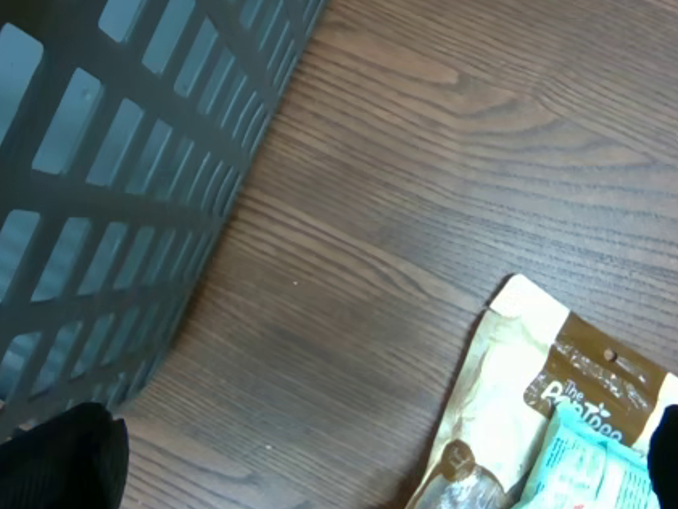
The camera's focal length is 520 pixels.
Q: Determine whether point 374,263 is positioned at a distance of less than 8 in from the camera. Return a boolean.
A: False
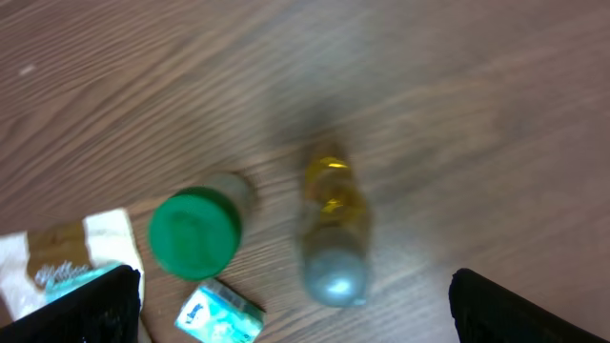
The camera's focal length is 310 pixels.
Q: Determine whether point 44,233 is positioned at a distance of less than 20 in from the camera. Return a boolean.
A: True
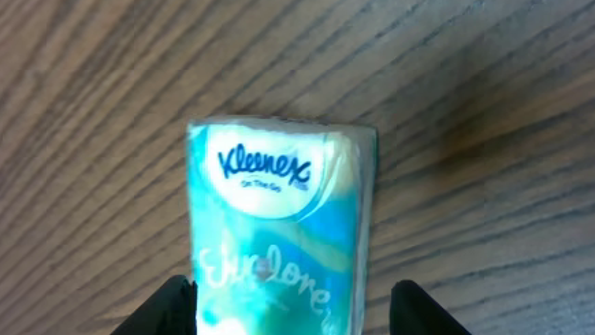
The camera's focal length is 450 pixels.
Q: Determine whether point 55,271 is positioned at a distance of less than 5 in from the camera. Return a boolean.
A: False
